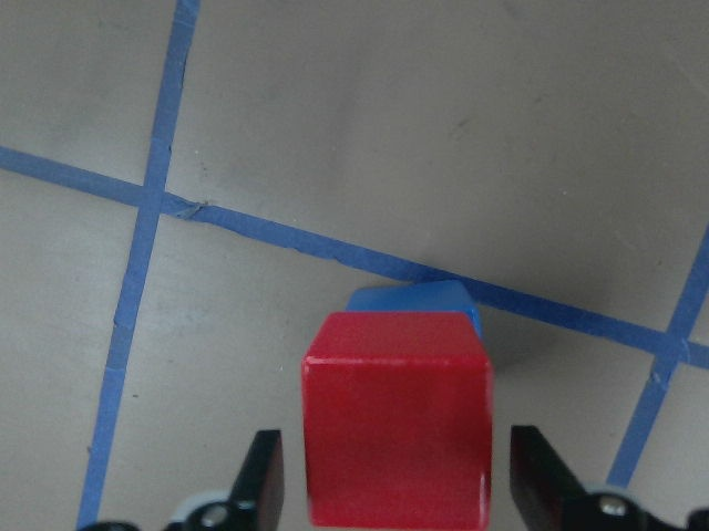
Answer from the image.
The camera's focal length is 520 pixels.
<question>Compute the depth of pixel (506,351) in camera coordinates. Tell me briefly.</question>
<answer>About 22.8 centimeters from the camera.</answer>
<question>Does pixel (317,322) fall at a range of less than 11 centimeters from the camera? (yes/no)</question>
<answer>no</answer>
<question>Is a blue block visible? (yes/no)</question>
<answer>yes</answer>
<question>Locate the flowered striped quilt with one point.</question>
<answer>This photo doesn't show any flowered striped quilt.</answer>
